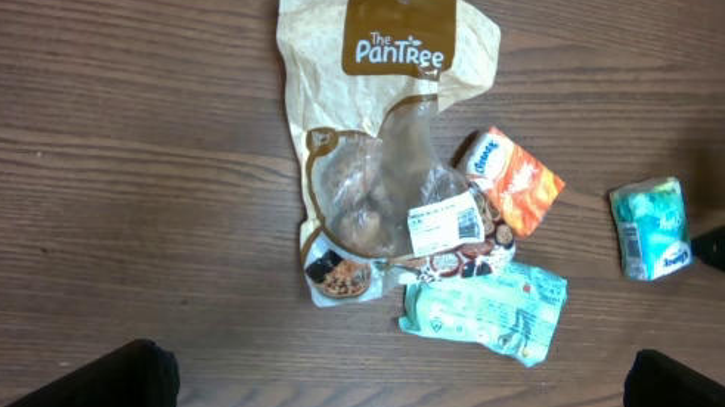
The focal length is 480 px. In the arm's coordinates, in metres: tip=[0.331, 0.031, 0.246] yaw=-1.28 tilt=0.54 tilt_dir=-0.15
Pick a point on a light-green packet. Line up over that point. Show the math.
Light-green packet: pixel (493, 310)
Where the gripper would land: (306, 259)
Gap right in the image: about 0.133 m
Gap up in the image: about -0.038 m
Image right, in the arm's axes = (cos(yaw), sin(yaw)) = (cos(-1.28), sin(-1.28)) = (0.287, -0.958)
Image up, in the arm's axes = (-sin(yaw), cos(yaw)) = (0.958, 0.287)
Move = gap right * image right + gap up * image up = 0.133 * (0.287, -0.958) + (-0.038) * (0.958, 0.287) = (0.002, -0.138) m
Target = tip + move = (0.331, 0.031) + (0.002, -0.138) = (0.333, -0.107) m
Distance to move = sqrt(0.002^2 + (-0.138)^2) = 0.138 m
Lined up already (within 0.02 m)? 0.138 >= 0.02, so no
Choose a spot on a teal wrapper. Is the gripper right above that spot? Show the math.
Teal wrapper: pixel (648, 208)
Where the gripper would land: (306, 259)
Gap right in the image: about 0.258 m
Gap up in the image: about 0.038 m
Image right, in the arm's axes = (cos(yaw), sin(yaw)) = (cos(-1.28), sin(-1.28)) = (0.287, -0.958)
Image up, in the arm's axes = (-sin(yaw), cos(yaw)) = (0.958, 0.287)
Move = gap right * image right + gap up * image up = 0.258 * (0.287, -0.958) + 0.038 * (0.958, 0.287) = (0.110, -0.236) m
Target = tip + move = (0.331, 0.031) + (0.110, -0.236) = (0.441, -0.205) m
Distance to move = sqrt(0.110^2 + (-0.236)^2) = 0.260 m
Lined up (within 0.02 m)? 0.260 >= 0.02, so no
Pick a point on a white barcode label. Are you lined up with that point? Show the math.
White barcode label: pixel (445, 223)
Where the gripper would land: (306, 259)
Gap right in the image: about 0.085 m
Gap up in the image: about 0.026 m
Image right, in the arm's axes = (cos(yaw), sin(yaw)) = (cos(-1.28), sin(-1.28)) = (0.287, -0.958)
Image up, in the arm's axes = (-sin(yaw), cos(yaw)) = (0.958, 0.287)
Move = gap right * image right + gap up * image up = 0.085 * (0.287, -0.958) + 0.026 * (0.958, 0.287) = (0.049, -0.074) m
Target = tip + move = (0.331, 0.031) + (0.049, -0.074) = (0.380, -0.043) m
Distance to move = sqrt(0.049^2 + (-0.074)^2) = 0.089 m
Lined up (within 0.02 m)? 0.089 >= 0.02, so no
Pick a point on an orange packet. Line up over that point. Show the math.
Orange packet: pixel (520, 185)
Where the gripper would land: (306, 259)
Gap right in the image: about 0.153 m
Gap up in the image: about 0.053 m
Image right, in the arm's axes = (cos(yaw), sin(yaw)) = (cos(-1.28), sin(-1.28)) = (0.287, -0.958)
Image up, in the arm's axes = (-sin(yaw), cos(yaw)) = (0.958, 0.287)
Move = gap right * image right + gap up * image up = 0.153 * (0.287, -0.958) + 0.053 * (0.958, 0.287) = (0.095, -0.131) m
Target = tip + move = (0.331, 0.031) + (0.095, -0.131) = (0.426, -0.100) m
Distance to move = sqrt(0.095^2 + (-0.131)^2) = 0.162 m
Lined up already (within 0.02 m)? 0.162 >= 0.02, so no
